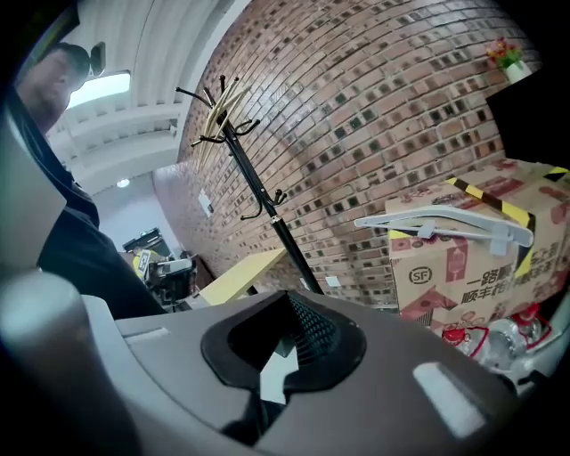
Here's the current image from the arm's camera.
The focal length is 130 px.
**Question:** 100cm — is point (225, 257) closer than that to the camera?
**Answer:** nope

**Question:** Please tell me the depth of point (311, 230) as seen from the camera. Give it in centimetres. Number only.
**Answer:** 81

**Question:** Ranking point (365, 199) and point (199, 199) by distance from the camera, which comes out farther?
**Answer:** point (199, 199)

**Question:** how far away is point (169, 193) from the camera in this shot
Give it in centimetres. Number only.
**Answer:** 279

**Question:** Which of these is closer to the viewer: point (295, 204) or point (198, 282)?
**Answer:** point (295, 204)

